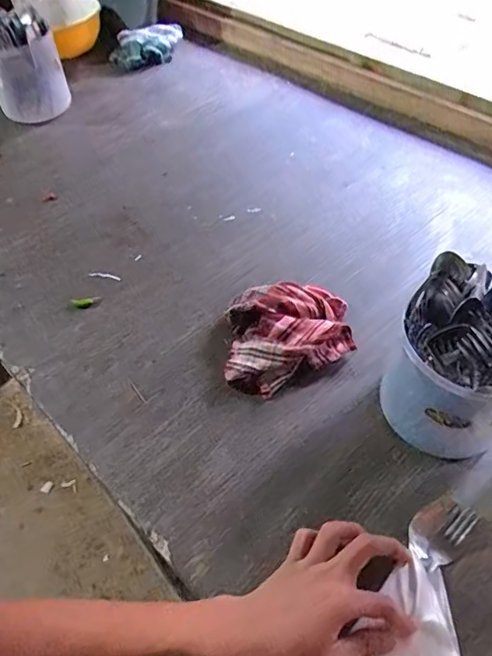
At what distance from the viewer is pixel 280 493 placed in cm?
50.5

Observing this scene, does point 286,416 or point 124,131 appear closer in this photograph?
point 286,416

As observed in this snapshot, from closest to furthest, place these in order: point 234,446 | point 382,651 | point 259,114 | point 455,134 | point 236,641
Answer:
point 236,641 → point 382,651 → point 234,446 → point 455,134 → point 259,114

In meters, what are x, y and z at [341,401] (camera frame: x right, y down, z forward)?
(0.109, 0.084, 0.568)

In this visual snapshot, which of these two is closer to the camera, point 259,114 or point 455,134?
point 455,134

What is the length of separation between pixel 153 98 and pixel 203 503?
0.88 meters

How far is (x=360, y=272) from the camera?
2.296ft

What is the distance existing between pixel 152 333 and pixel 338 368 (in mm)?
243

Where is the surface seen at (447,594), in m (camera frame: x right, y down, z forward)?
(0.180, 0.238, 0.443)

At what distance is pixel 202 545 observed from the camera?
47.9cm

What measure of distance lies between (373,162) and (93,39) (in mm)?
743

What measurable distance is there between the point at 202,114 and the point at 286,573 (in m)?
0.84

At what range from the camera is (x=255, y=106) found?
3.233 ft

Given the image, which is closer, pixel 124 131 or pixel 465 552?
pixel 465 552

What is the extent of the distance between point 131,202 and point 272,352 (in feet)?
1.32

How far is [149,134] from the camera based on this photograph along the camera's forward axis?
3.113 feet

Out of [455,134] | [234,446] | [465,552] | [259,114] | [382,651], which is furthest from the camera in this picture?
[259,114]

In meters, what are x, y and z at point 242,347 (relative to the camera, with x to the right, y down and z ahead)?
(-0.004, 0.023, 0.590)

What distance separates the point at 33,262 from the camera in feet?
2.45

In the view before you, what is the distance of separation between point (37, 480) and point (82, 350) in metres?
1.13

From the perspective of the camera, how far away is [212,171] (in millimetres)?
853

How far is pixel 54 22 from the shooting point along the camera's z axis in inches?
41.00

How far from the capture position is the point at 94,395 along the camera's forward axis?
59.1 cm
